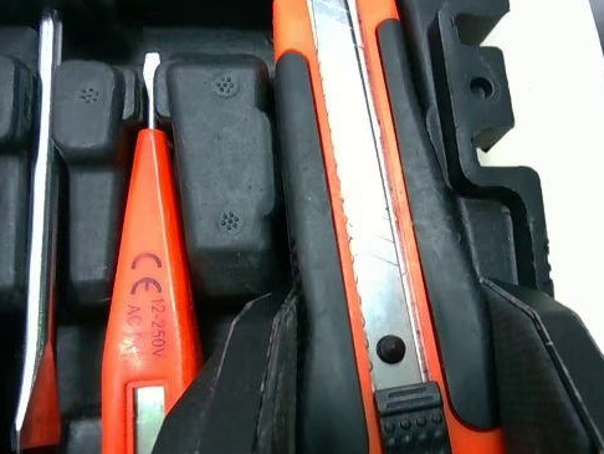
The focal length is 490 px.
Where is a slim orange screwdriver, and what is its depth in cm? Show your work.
Location: (153, 353)
Edge pixels: (111, 311), (194, 316)
Span in pixels = √((194 − 111)² + (316 − 311)²) = 83 px
Actual span ≈ 1.5 cm
Distance from the camera = focal length × actual span / span in pixels = 490 × 1.5 / 83 = 8.9 cm
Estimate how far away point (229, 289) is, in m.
0.099
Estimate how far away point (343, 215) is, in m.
0.100
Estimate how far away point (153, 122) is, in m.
0.105
